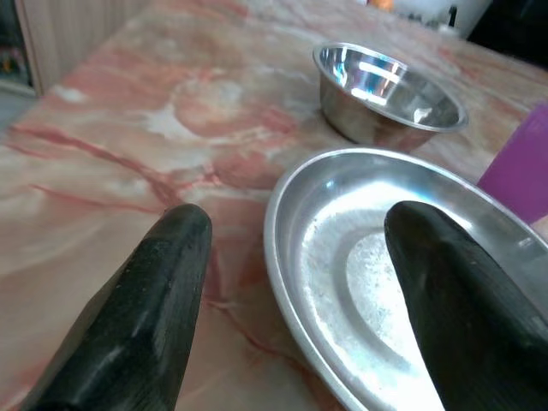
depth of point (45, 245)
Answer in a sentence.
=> The distance between the lens and point (45, 245) is 159 millimeters.
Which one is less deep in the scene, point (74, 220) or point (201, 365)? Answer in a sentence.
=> From the camera's viewpoint, the closer of point (74, 220) and point (201, 365) is point (201, 365).
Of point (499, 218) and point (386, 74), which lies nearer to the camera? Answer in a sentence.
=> Of point (499, 218) and point (386, 74), nearest the camera position is point (499, 218).
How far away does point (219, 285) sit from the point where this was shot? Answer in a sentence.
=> The camera is separated from point (219, 285) by 169 millimeters.
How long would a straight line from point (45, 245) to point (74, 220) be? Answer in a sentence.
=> From point (45, 245) to point (74, 220) it is 18 millimeters.
